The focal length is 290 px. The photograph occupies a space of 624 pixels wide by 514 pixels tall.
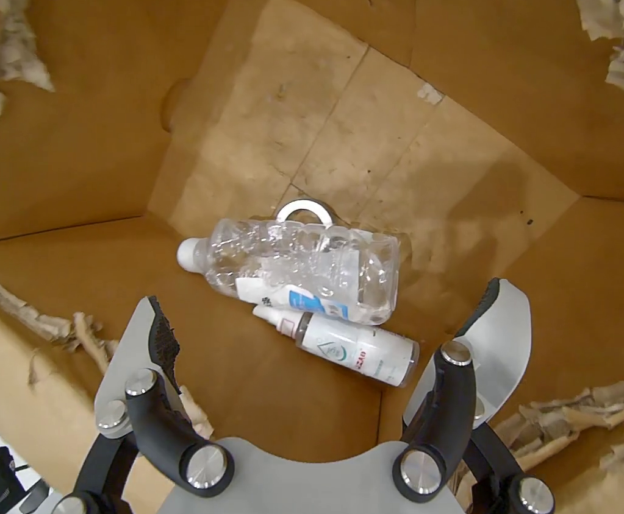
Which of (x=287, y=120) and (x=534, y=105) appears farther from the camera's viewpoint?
(x=287, y=120)

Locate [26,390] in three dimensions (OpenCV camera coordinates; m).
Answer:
(-0.154, 0.072, 0.152)

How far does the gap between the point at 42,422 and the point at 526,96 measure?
0.30 meters

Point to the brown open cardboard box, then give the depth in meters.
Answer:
[341, 110], 0.220 meters

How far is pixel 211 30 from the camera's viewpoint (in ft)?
0.74

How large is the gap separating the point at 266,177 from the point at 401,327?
173 millimetres

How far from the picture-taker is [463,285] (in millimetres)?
225

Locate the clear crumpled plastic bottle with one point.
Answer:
(316, 255)

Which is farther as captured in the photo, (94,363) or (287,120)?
(287,120)

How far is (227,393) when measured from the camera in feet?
0.61

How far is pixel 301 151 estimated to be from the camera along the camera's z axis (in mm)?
237

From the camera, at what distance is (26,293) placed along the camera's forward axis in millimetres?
167

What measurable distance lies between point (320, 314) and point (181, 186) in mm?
175

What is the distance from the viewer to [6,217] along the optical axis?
18.0 centimetres

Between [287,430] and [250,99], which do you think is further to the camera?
[250,99]

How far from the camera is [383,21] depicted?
15.4 centimetres

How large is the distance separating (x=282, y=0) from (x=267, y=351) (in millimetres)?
263

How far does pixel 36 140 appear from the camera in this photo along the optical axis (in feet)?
0.55

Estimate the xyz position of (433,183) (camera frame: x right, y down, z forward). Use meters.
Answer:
(0.089, -0.055, 0.213)
